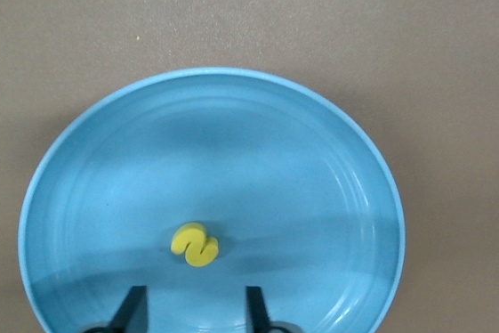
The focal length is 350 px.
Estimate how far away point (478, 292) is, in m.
0.216
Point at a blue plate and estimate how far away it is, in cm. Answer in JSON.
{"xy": [238, 151], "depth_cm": 18.0}
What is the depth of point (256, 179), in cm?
18.5
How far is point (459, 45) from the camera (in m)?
0.176
